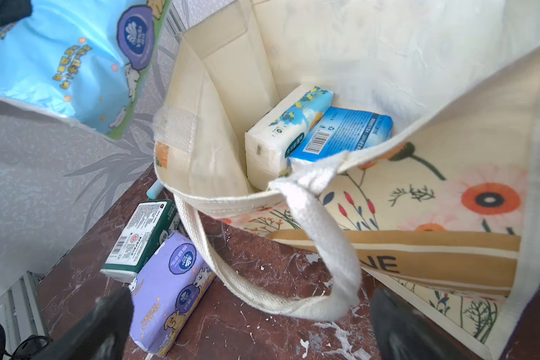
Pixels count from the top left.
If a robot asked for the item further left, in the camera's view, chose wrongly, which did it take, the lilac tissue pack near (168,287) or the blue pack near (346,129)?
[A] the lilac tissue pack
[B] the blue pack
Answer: B
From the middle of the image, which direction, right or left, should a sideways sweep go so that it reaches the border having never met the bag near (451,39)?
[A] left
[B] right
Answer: A
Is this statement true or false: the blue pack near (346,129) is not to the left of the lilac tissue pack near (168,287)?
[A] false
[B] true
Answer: B
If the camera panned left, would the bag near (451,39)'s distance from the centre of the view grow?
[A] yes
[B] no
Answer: A
